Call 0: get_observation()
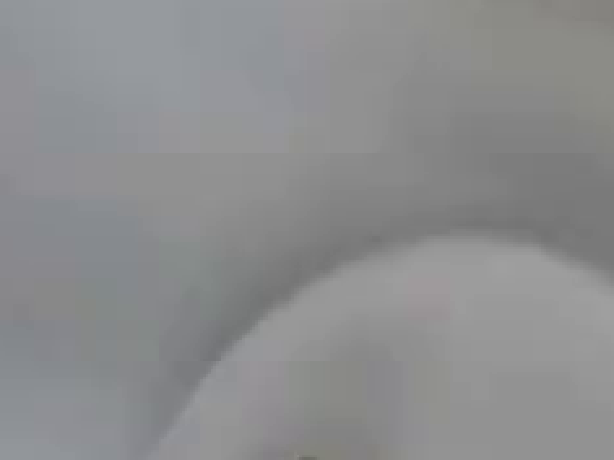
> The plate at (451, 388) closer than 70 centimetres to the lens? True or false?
true
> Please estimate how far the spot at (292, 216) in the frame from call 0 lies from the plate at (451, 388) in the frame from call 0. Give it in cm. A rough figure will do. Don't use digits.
eleven centimetres
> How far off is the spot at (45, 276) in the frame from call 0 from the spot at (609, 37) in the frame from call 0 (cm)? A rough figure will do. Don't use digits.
thirty centimetres
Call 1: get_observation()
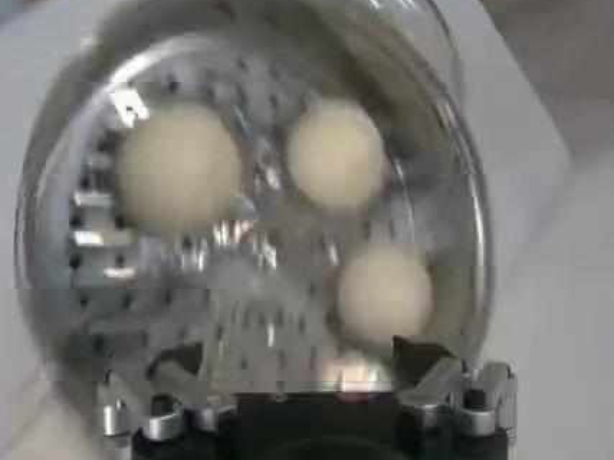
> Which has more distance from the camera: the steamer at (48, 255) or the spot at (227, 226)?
the spot at (227, 226)
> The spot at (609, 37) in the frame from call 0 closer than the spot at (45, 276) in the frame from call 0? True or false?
false
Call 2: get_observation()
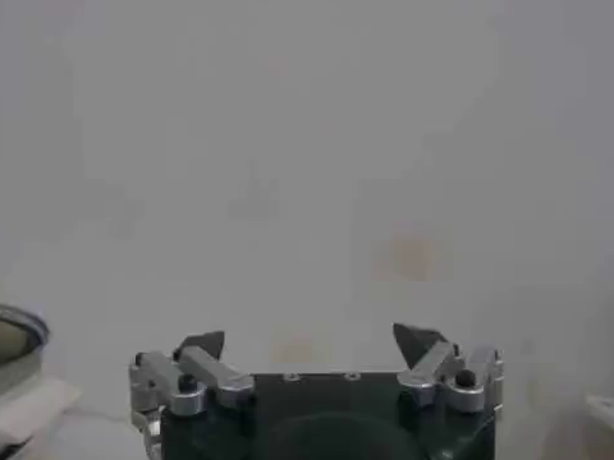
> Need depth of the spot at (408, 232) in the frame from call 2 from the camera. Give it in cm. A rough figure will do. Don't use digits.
sixty-three centimetres
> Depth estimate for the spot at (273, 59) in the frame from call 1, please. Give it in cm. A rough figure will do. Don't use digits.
thirty-four centimetres
